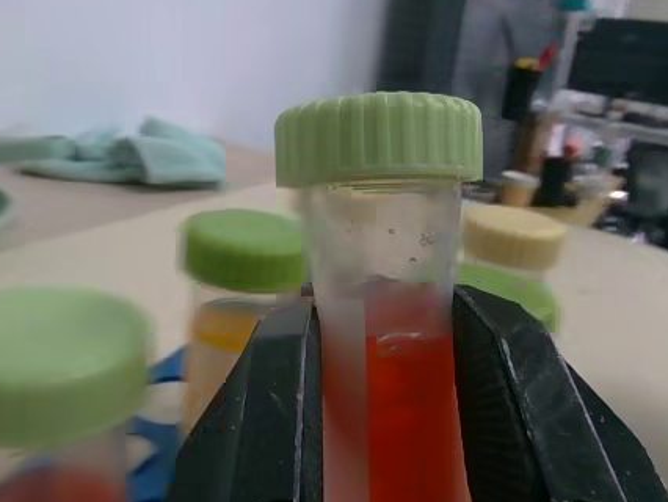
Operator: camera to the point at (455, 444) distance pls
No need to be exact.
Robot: 0.10 m
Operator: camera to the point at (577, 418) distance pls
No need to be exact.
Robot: 0.07 m
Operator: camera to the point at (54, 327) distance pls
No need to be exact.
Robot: 0.11 m
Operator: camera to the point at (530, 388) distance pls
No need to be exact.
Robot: 0.07 m
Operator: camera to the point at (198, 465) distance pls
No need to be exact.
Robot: 0.06 m
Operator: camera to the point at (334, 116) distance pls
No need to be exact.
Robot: 0.09 m
